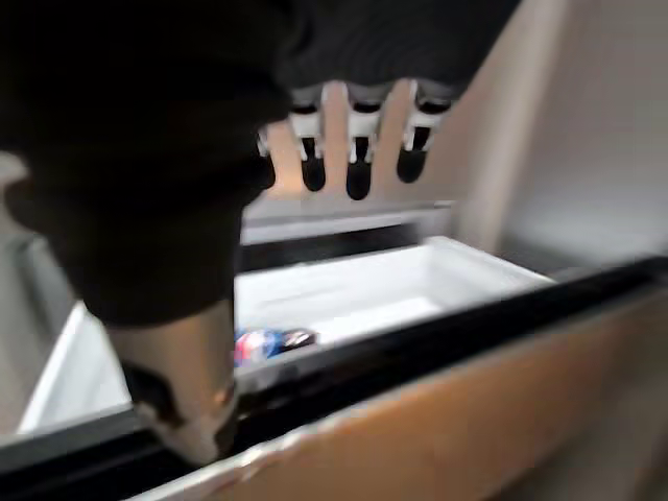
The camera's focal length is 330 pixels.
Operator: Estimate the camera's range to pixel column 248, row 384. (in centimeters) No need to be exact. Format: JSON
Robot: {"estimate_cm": 15}
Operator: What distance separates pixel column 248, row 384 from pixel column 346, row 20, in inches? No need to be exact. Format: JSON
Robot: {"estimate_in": 6}
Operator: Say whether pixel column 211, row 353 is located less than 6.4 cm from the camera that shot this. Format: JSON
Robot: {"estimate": false}
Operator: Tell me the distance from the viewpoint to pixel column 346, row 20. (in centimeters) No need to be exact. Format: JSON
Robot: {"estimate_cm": 6}
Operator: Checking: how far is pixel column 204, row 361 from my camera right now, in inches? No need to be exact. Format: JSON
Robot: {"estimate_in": 3}
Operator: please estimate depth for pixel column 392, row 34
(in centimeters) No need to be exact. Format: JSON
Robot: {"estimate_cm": 7}
